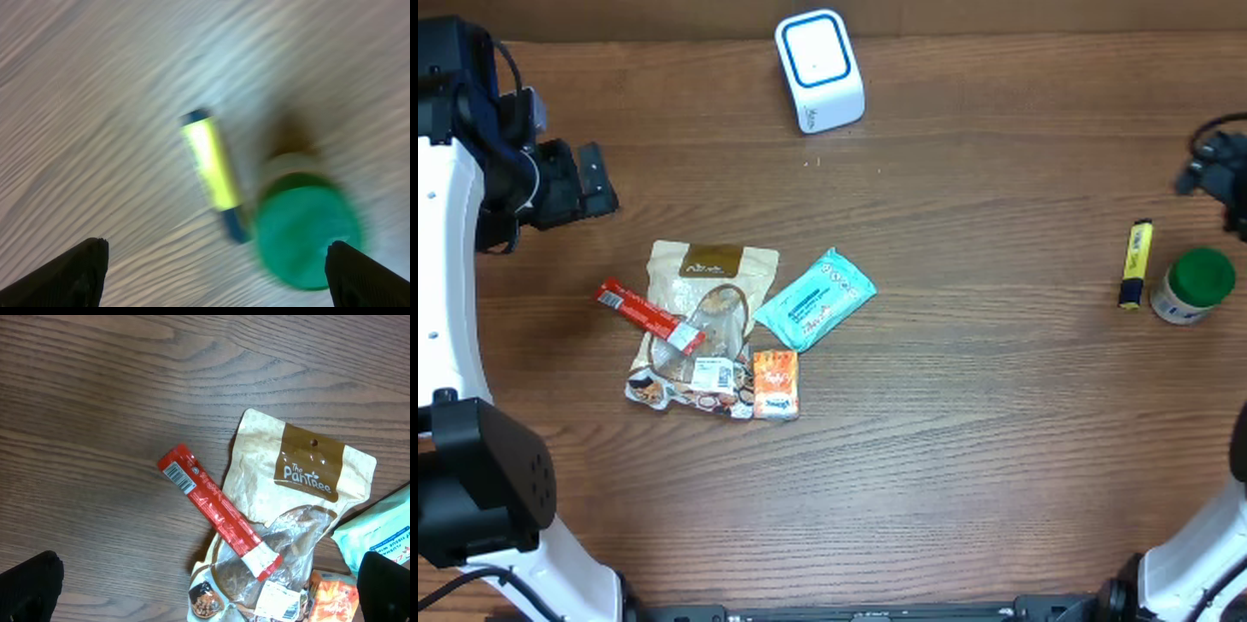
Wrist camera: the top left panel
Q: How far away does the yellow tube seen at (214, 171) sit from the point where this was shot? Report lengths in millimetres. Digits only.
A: 222
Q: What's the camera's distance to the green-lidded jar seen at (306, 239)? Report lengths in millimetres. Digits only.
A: 152
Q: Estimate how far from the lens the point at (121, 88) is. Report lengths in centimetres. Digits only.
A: 24.4
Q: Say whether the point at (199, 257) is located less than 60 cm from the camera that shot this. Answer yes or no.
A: yes
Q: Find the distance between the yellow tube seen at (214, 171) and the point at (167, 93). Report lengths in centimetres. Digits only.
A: 7.8
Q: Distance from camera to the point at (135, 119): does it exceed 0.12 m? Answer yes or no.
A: yes
